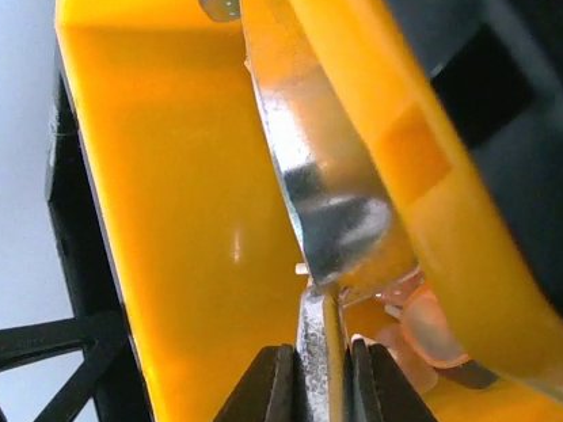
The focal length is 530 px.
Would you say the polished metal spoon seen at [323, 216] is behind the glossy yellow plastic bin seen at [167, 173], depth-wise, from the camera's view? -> No.
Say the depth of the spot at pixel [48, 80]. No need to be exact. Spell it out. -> Fifty-seven centimetres.
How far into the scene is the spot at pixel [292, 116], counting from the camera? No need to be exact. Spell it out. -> Ten centimetres.
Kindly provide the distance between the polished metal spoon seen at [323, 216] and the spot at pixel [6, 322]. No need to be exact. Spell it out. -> Fifty-nine centimetres.
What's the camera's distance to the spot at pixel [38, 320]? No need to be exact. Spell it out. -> Sixty centimetres.
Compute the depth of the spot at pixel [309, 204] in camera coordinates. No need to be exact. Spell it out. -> Nine centimetres.
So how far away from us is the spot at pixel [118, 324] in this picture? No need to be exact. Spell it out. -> Twenty-six centimetres.
